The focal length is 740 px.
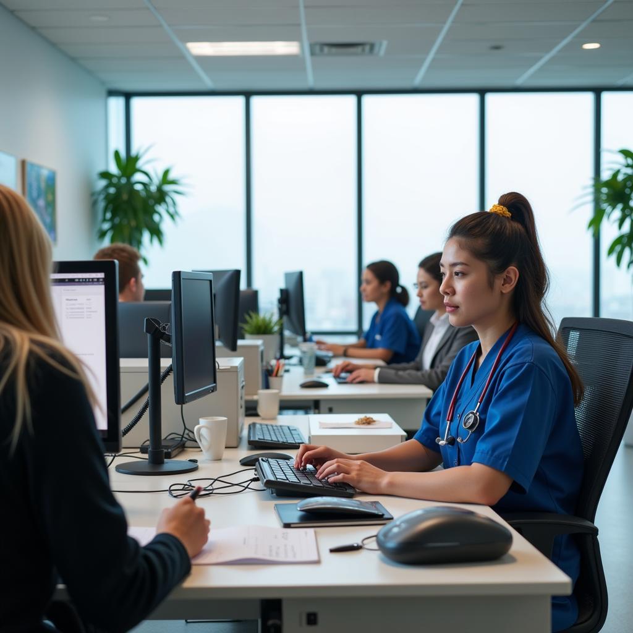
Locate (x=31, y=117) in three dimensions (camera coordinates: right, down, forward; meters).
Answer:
(-1.97, -1.38, 5.08)

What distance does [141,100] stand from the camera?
6836mm

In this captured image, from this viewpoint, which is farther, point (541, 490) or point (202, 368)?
point (202, 368)

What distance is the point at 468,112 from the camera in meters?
6.81

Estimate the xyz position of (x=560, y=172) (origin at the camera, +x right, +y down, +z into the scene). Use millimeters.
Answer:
(2263, -1336, 6805)

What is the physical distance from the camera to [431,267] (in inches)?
151

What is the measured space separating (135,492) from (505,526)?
807mm

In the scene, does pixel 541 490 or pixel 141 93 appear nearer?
pixel 541 490

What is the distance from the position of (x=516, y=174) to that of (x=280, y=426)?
5.20 metres

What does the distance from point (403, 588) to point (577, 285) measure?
6294 mm

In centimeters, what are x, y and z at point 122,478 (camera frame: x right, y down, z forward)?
(-46, 38, 174)

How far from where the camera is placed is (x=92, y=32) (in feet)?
17.0

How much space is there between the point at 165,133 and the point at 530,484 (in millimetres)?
5990

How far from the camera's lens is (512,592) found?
3.59ft

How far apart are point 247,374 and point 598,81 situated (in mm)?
5125

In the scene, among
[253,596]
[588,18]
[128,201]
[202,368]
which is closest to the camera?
[253,596]

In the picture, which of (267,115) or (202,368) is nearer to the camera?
(202,368)

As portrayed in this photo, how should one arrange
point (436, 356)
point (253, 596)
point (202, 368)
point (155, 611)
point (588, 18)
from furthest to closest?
point (588, 18), point (436, 356), point (202, 368), point (155, 611), point (253, 596)

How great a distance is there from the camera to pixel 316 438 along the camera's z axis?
6.79 feet

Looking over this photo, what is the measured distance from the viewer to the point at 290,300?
4.58 meters

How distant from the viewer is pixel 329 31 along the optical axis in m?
5.16

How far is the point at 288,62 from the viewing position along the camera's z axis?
5879 mm

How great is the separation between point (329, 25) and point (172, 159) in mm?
2327
